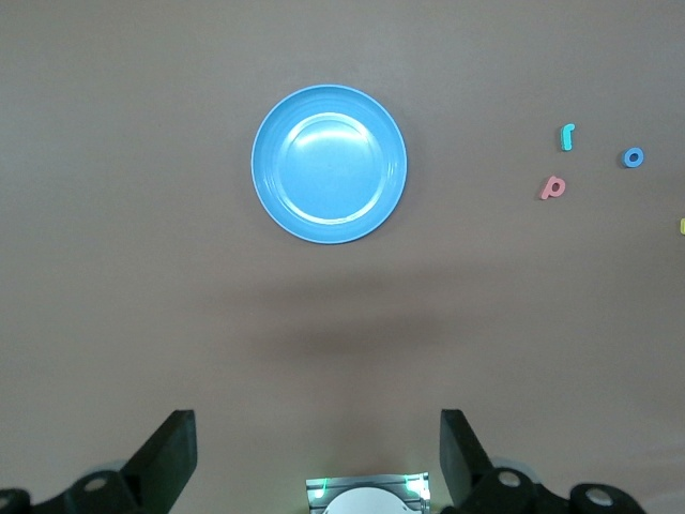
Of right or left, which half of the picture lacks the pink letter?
Left.
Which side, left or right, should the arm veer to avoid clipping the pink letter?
Left.
